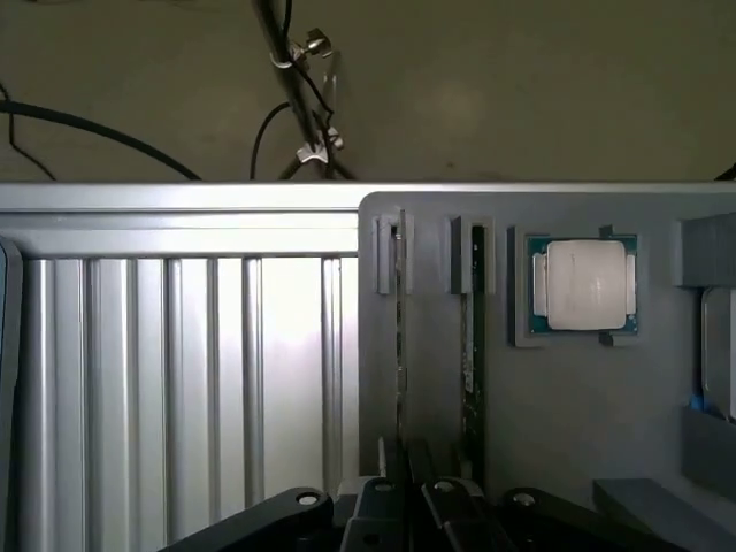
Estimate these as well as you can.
Would you say the ram located at <399, 334> lies more than 40 cm from where the camera is?
A: No
B: Yes
Answer:
A: No
Estimate the true distance between the grey holder tray located at <574, 401> and the point at <58, 277>.
A: 11 cm
B: 27 cm
C: 17 cm
Answer:
B: 27 cm
Looking at this photo, what's the depth of the point at <150, 389>?
A: 10 cm
B: 23 cm
Answer:
B: 23 cm
How much distance lies between the processor chip located at <585, 284> and the ram located at <399, 334>, point to point?
A: 13 cm
B: 6 cm
C: 20 cm
D: 9 cm
Answer:
D: 9 cm
What distance separates the point at <565, 401> from the camera?
A: 11 cm
B: 6 cm
C: 22 cm
Answer:
C: 22 cm
